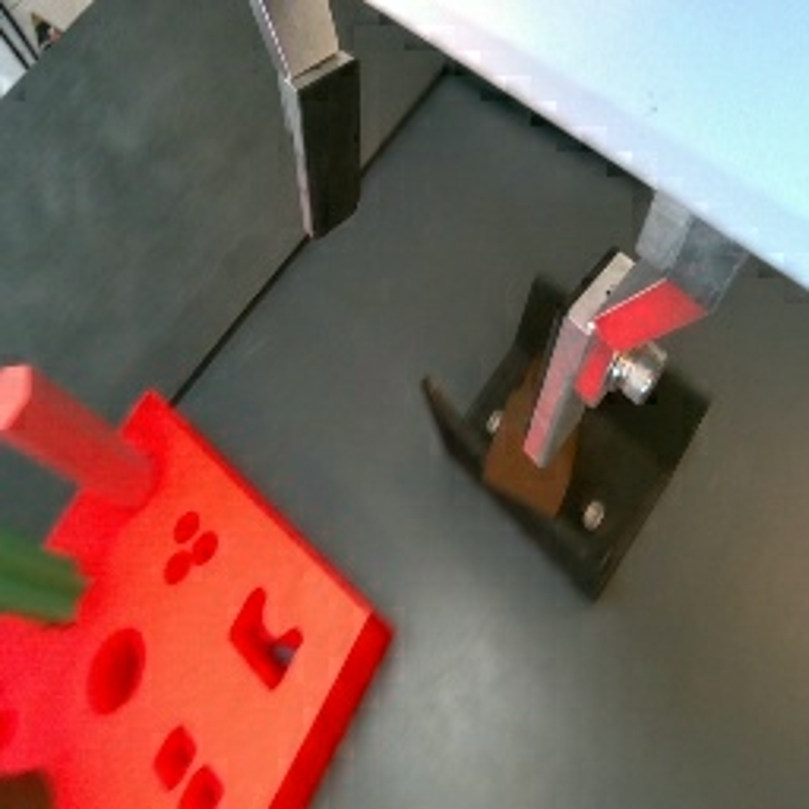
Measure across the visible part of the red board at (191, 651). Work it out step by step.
Actual size ≈ 18.4 cm
Endpoints: (89, 589), (337, 741)
Size in the image = √((337 - 89)² + (741 - 589)²) = 291 px
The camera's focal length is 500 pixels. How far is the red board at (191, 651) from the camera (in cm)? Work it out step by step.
Depth = focal length × actual size / size in the image = 500 × 18.4 / 291 = 31.6 cm
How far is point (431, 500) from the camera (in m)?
0.337
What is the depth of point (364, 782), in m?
0.289
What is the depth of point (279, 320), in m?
0.433
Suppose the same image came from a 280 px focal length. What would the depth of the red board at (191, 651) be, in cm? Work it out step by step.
Depth = focal length × actual size / size in the image = 280 × 18.4 / 291 = 17.7 cm
